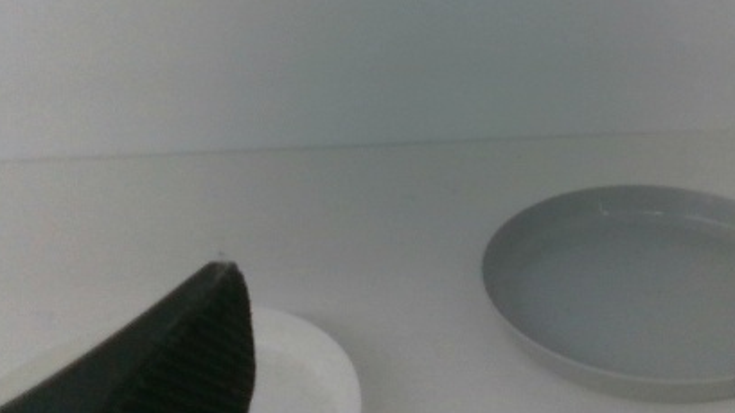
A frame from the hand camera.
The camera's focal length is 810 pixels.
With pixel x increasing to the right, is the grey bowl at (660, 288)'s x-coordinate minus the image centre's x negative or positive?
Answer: positive
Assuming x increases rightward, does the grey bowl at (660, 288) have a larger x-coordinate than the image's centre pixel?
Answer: yes
